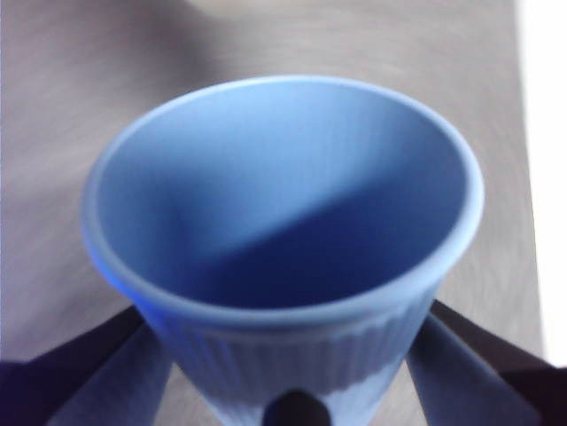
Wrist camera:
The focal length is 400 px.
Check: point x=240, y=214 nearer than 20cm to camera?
Yes.
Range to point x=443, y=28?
40.9cm.
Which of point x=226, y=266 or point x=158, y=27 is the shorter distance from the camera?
Point x=226, y=266.
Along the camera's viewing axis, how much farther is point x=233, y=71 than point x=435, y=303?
12.8cm.
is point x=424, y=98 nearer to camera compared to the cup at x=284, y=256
No.
